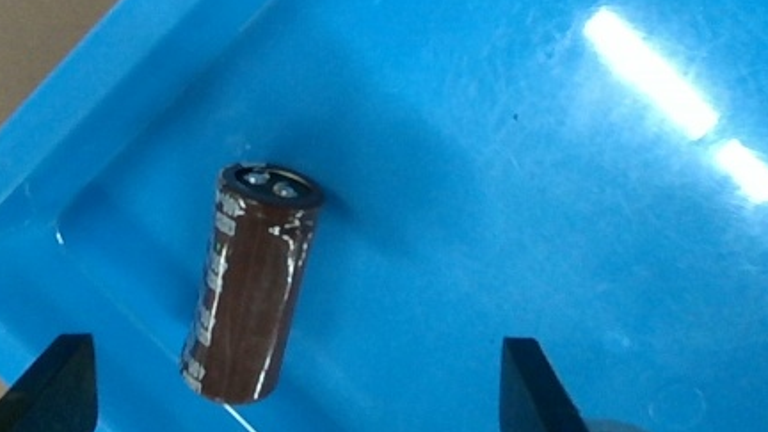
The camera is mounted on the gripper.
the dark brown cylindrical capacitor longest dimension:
7 centimetres
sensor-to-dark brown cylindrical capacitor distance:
17 centimetres
